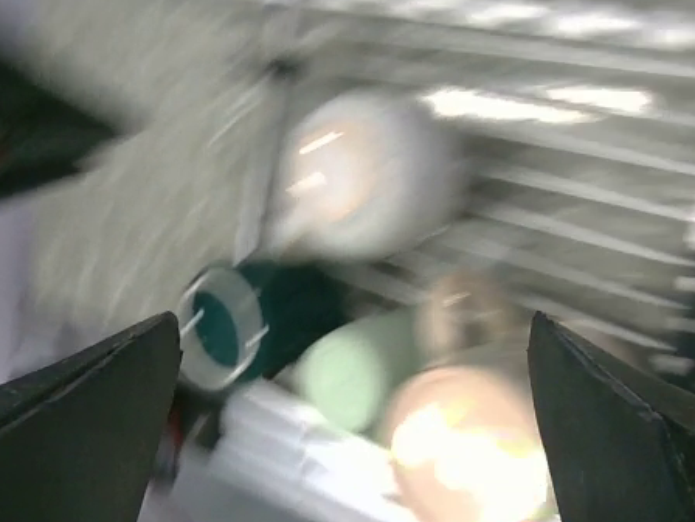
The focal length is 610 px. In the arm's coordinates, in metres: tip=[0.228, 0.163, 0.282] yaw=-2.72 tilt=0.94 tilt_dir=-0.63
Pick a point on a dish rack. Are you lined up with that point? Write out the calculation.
Dish rack: pixel (633, 48)
Going straight down, the gripper lands at: (617, 251)
Gap right in the picture ≈ 0.006 m
Gap up in the picture ≈ 0.121 m
Picture right, in the arm's axes = (cos(yaw), sin(yaw)) = (cos(-2.72), sin(-2.72)) = (-0.912, -0.409)
Picture up, in the arm's axes = (-sin(yaw), cos(yaw)) = (0.409, -0.912)
Move = gap right · picture right + gap up · picture up = 0.006 · (-0.912, -0.409) + 0.121 · (0.409, -0.912) = (0.044, -0.113) m
New position = tip + move = (0.228, 0.163) + (0.044, -0.113) = (0.272, 0.050) m
Distance to move = √(0.044² + (-0.113)²) = 0.121 m
Lined up (within 0.02 m)? 0.121 ≥ 0.02, so no
